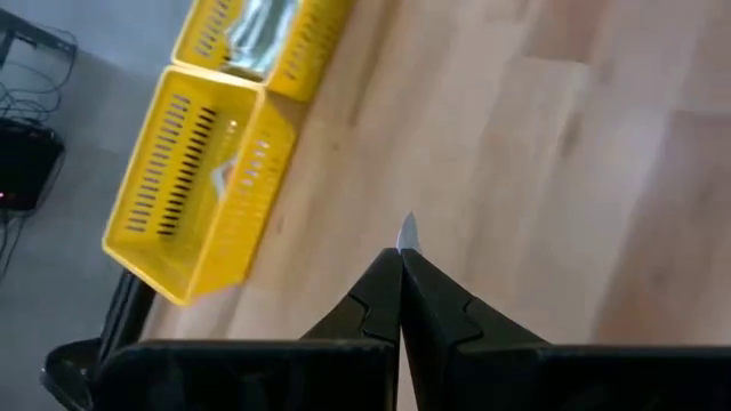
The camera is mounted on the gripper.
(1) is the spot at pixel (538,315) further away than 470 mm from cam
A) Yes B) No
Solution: B
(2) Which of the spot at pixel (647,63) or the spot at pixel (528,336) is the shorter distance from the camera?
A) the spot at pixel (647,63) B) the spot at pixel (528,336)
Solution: B
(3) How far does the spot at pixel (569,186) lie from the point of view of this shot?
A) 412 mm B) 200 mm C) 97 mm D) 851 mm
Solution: B
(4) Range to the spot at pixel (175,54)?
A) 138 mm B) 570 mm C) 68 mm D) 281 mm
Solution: D
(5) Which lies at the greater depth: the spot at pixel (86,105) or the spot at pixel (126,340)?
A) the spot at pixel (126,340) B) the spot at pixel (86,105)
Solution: B
